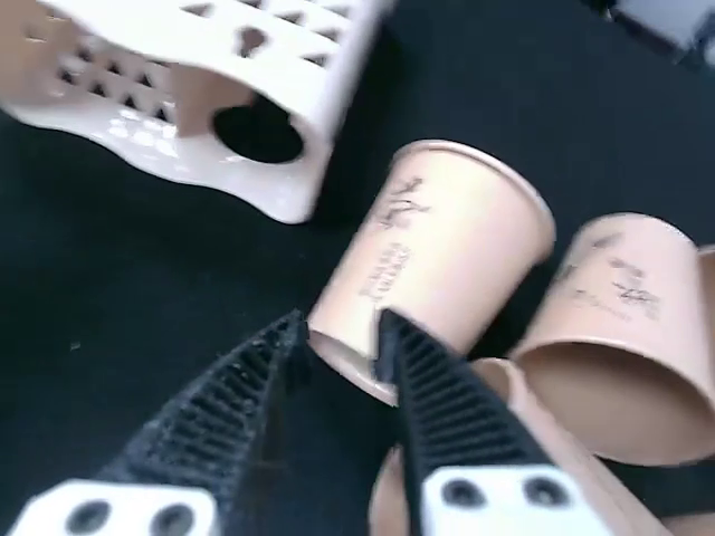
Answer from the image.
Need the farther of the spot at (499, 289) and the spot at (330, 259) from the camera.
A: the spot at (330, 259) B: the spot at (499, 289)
A: the spot at (330, 259)

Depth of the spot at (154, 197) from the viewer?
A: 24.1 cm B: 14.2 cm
A: 24.1 cm

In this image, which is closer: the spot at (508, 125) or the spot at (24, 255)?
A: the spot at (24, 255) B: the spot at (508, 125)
A: the spot at (24, 255)

